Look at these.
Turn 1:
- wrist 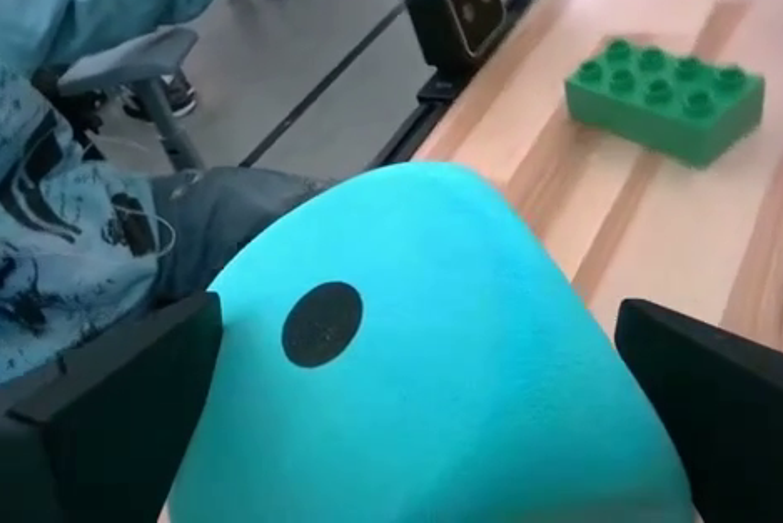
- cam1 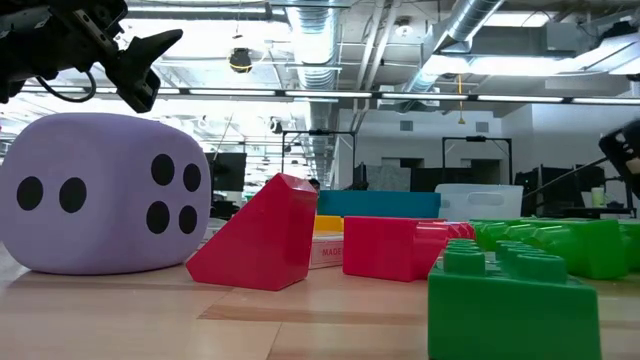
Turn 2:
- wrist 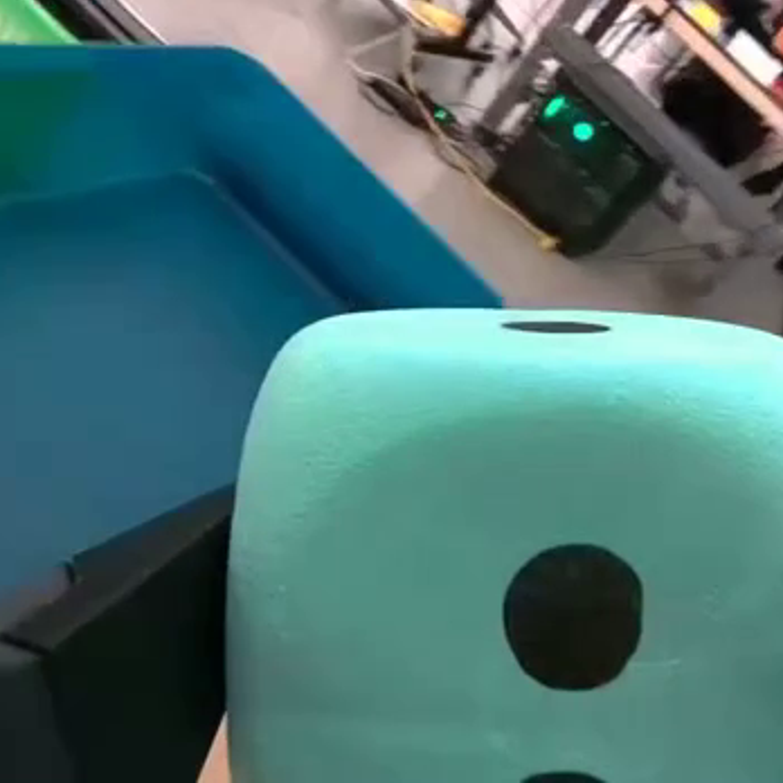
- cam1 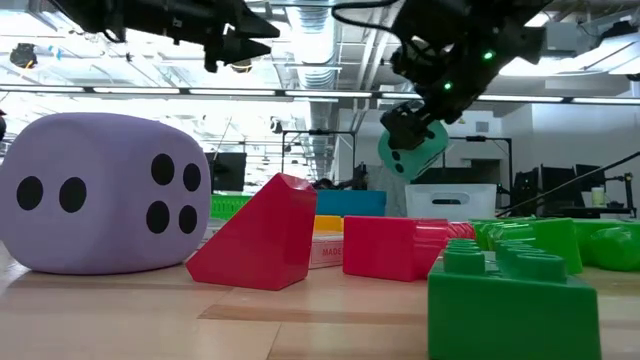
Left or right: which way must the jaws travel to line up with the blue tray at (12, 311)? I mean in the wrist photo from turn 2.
left
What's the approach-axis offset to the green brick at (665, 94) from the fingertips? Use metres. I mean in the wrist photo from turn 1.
0.106 m
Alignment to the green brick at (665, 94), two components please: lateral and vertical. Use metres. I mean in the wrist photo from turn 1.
0.096 m right, then 0.031 m up
